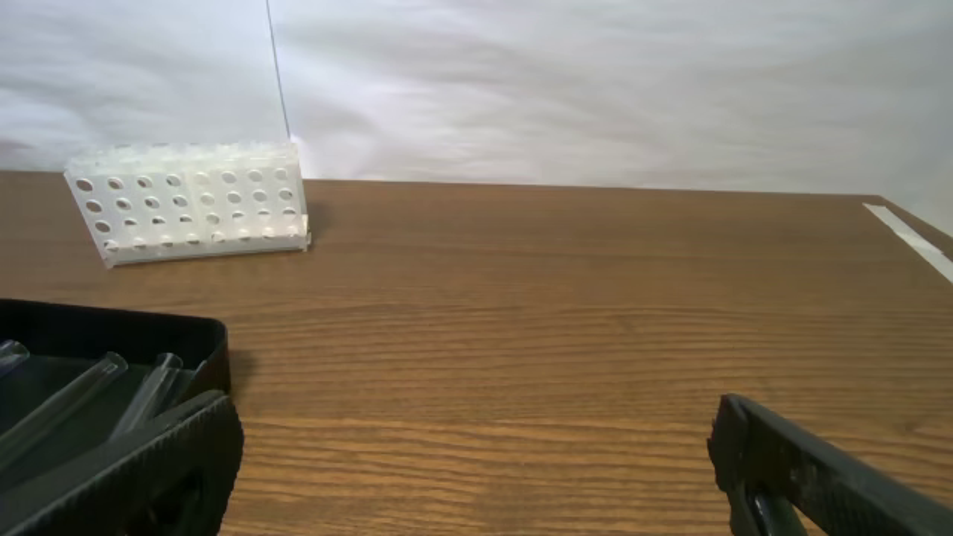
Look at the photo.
fingertip-to-test tube near (27,432) distance: 33.0 cm
